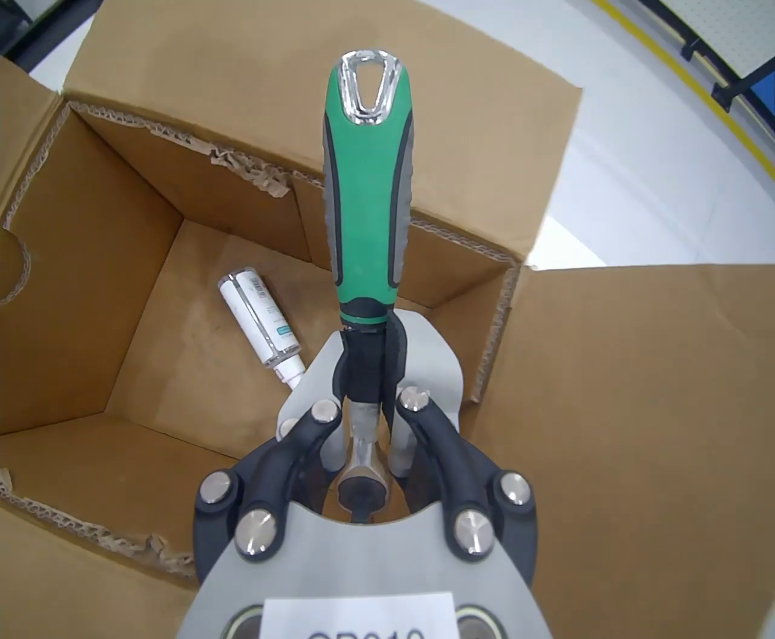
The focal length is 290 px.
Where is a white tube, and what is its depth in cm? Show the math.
Location: (257, 313)
Edge pixels: (247, 338), (283, 317)
Apparent size = sqrt((283 - 247)^2 + (338 - 317)^2) = 42 px
Real size ≈ 3.8 cm
Distance from the camera = focal length * real size / apparent size = 290 * 3.8 / 42 = 26.2 cm
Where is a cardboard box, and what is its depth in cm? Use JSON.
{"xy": [176, 165], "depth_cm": 20.1}
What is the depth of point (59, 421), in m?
0.228
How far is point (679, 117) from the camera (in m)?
1.284
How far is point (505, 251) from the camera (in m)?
0.180
